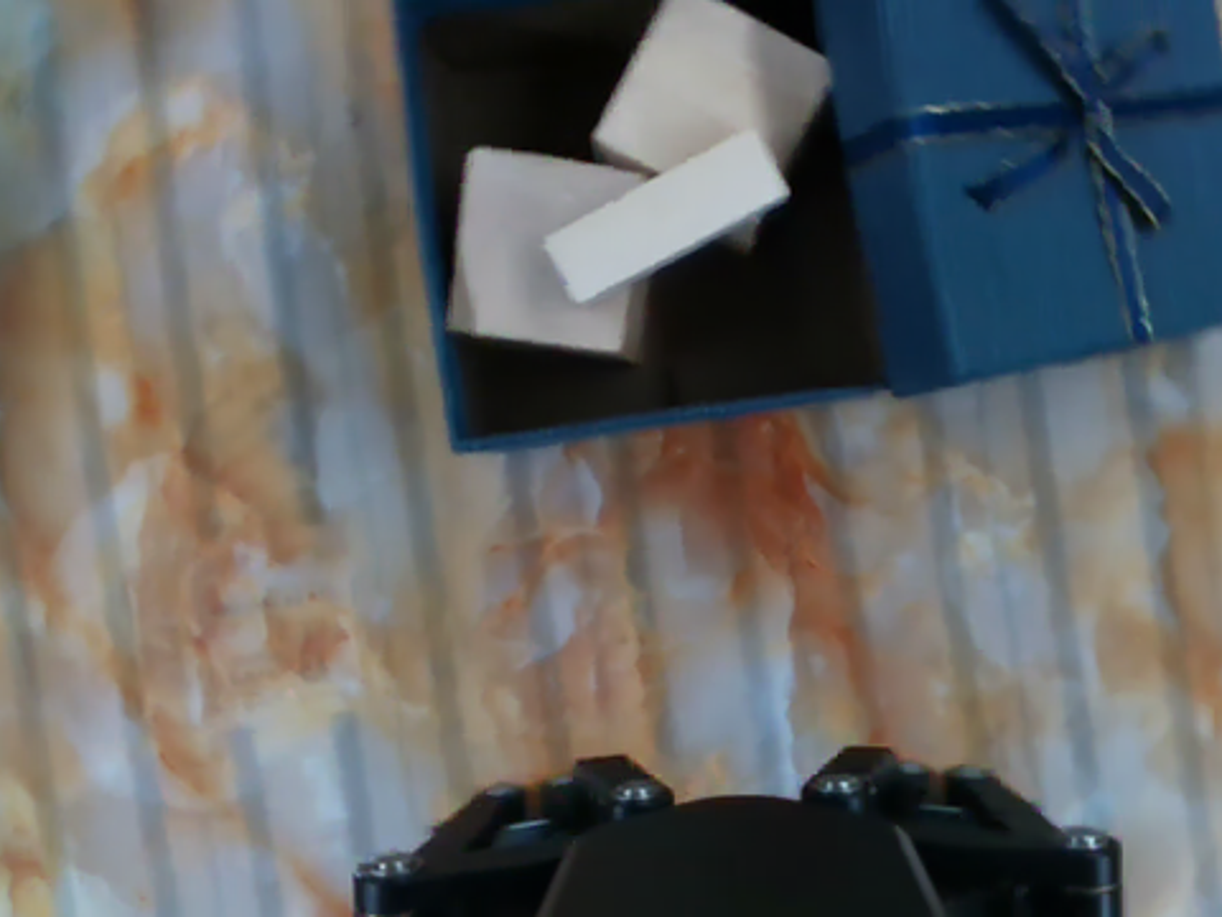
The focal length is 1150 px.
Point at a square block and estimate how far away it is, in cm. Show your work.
Position in the image: (528, 189)
Edge pixels: (542, 345), (564, 158)
Apparent span = √((564 - 542)² + (345 - 158)²) = 188 px
True span ≈ 6.2 cm
Depth = focal length · true span / apparent span = 1150 · 6.2 / 188 = 37.9 cm
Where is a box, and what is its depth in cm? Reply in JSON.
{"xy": [1037, 118], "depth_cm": 36.5}
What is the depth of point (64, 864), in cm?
44.8
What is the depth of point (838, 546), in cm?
44.5
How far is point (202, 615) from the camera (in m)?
0.446
